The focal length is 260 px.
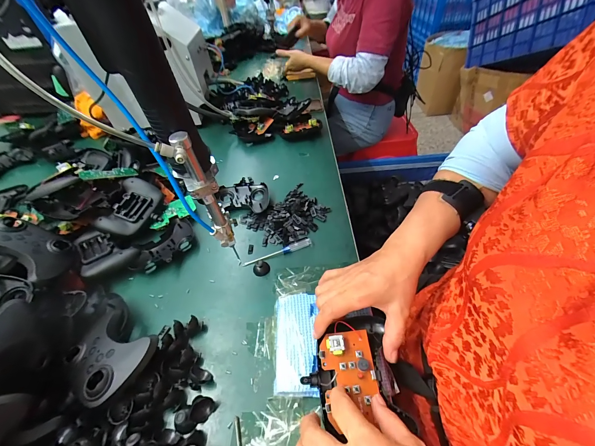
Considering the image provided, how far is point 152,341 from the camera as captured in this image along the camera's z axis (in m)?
0.321

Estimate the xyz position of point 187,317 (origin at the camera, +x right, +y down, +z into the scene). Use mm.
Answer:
(-161, 138, 379)

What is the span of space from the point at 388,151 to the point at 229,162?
0.859 meters

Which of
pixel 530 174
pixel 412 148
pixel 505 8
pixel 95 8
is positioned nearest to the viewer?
pixel 95 8

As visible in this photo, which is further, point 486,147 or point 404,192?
point 404,192

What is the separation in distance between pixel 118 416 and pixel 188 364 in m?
0.082

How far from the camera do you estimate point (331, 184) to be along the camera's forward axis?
0.554 meters

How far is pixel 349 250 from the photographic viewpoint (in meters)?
0.437

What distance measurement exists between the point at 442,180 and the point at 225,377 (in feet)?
1.219

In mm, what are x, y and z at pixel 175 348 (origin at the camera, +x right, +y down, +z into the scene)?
(-158, 162, 336)

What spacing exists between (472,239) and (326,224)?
0.269 metres

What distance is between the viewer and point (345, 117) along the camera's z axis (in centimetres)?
110.0

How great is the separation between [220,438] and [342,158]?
1136 mm

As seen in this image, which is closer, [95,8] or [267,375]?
[95,8]

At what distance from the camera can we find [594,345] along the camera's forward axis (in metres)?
0.138

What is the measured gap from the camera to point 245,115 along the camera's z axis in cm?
69.9

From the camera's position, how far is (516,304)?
0.178 meters

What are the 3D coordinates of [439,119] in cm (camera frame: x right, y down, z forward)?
(131.8, -95.4, 240.9)

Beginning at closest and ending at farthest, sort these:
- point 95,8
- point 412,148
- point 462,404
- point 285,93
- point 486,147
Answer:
point 95,8, point 462,404, point 486,147, point 285,93, point 412,148

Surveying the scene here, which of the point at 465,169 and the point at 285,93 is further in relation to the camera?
the point at 285,93

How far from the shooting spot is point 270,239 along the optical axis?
46.4 cm

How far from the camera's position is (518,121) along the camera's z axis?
27.5 cm

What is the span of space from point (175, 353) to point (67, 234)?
0.337 metres
